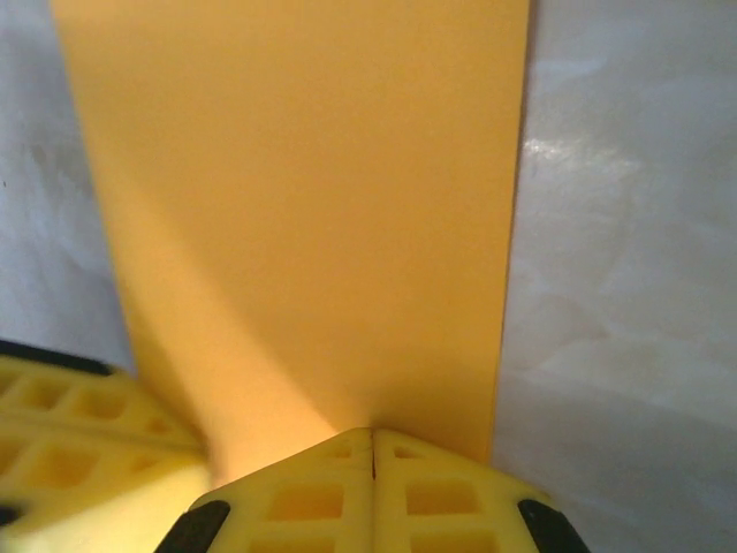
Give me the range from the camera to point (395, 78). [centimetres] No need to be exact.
It's about 7 cm away.
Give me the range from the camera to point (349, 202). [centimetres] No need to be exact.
It's about 8 cm away.
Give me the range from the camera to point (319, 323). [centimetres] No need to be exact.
It's about 9 cm away.
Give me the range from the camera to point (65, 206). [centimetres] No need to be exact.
It's about 14 cm away.
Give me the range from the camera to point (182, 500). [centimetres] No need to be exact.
It's about 10 cm away.
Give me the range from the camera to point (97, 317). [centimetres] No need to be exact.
It's about 15 cm away.
